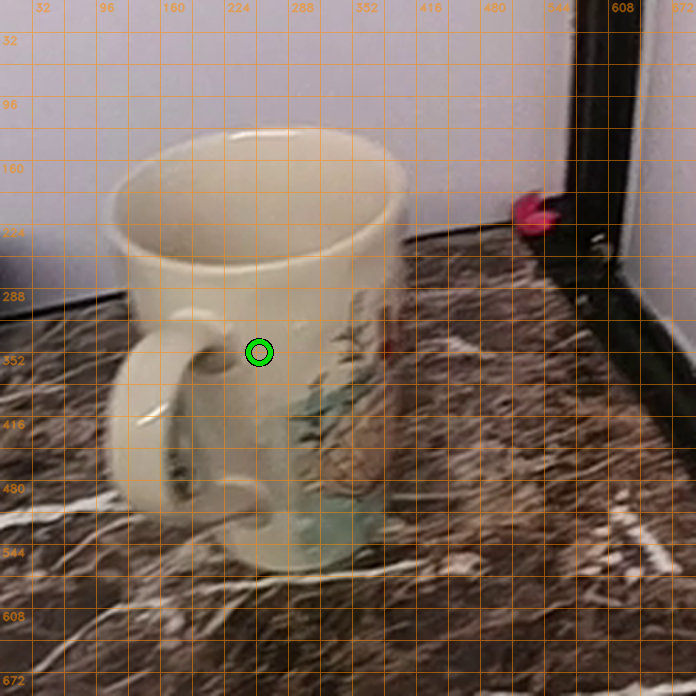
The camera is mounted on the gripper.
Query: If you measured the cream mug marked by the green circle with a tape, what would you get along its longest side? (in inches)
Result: 6.1 in
